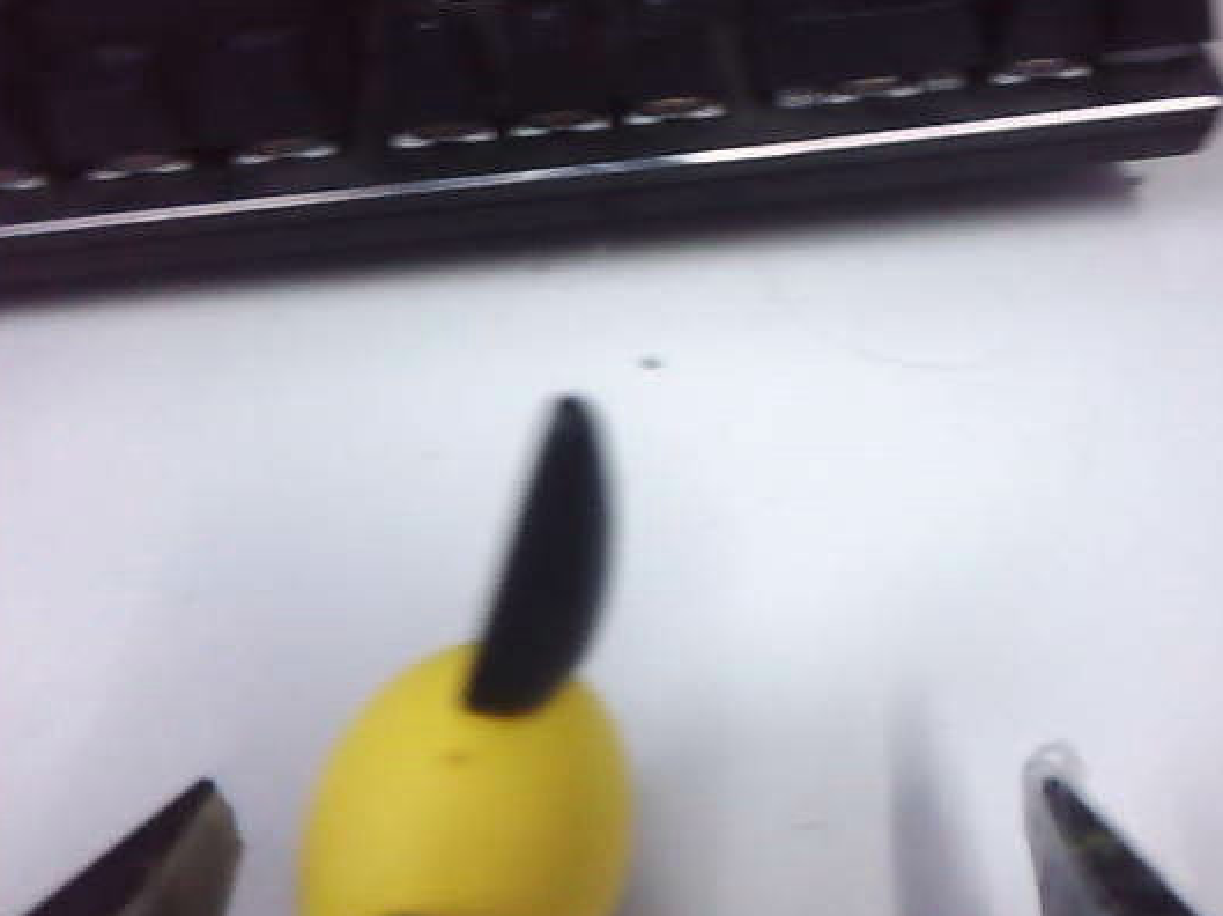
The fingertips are 3.8cm off the tabletop.
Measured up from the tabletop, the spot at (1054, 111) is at 3.0cm.
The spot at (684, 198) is 1.8cm above the tabletop.
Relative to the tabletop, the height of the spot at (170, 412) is 0.0cm.
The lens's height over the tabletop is 13.6cm.
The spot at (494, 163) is 2.6cm above the tabletop.
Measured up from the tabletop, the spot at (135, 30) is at 4.0cm.
